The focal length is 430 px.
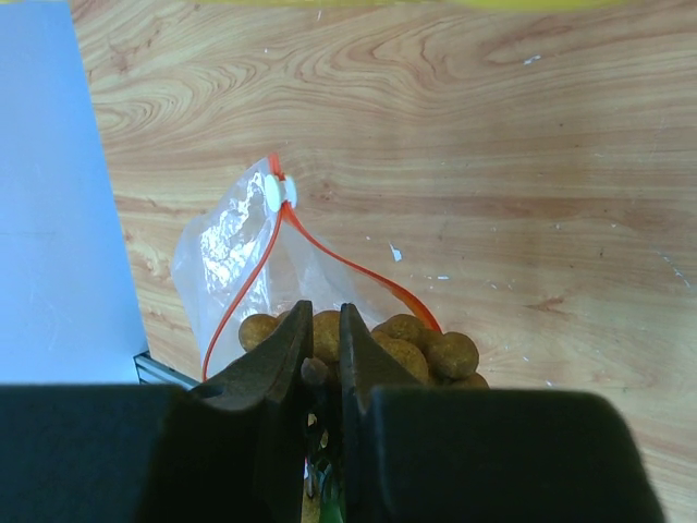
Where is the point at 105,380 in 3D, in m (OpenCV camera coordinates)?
(-0.394, 0.200, 0.688)

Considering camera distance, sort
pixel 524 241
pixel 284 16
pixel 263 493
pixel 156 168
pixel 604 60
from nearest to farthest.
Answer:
pixel 263 493, pixel 604 60, pixel 524 241, pixel 284 16, pixel 156 168

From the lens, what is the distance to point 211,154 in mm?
448

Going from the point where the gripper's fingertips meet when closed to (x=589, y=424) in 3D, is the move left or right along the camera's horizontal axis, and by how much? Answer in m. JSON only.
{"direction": "right", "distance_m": 0.025}

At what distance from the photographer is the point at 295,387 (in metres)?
0.077

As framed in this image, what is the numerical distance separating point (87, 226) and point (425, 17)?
585 mm

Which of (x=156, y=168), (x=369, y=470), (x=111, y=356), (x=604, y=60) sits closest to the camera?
(x=369, y=470)

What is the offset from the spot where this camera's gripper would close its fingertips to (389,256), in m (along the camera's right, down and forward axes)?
(0.042, -0.021, 0.192)

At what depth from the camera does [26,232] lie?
22.92 inches

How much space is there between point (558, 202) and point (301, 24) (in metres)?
0.237

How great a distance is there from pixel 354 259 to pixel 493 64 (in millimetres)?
181

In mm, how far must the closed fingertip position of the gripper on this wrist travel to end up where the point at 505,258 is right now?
177

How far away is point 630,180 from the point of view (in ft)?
0.748

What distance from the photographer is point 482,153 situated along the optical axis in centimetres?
27.3

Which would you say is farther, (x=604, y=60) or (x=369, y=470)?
(x=604, y=60)

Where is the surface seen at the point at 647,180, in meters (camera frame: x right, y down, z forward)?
(0.161, -0.042, 0.223)

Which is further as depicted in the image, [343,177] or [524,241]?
[343,177]

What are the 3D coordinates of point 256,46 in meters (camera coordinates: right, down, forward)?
(-0.078, -0.186, 0.368)

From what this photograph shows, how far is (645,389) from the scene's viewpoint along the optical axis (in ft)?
0.822

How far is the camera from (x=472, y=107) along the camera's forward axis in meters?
0.269

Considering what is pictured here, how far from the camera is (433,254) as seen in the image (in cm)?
31.5

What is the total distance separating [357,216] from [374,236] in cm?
2.2

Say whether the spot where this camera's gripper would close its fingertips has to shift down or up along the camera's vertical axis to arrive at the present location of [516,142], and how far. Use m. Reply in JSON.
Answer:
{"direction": "up", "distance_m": 0.091}

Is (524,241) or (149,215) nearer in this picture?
(524,241)

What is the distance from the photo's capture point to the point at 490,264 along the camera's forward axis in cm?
29.0

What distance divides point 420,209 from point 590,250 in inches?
4.49

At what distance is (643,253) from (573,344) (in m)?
0.071
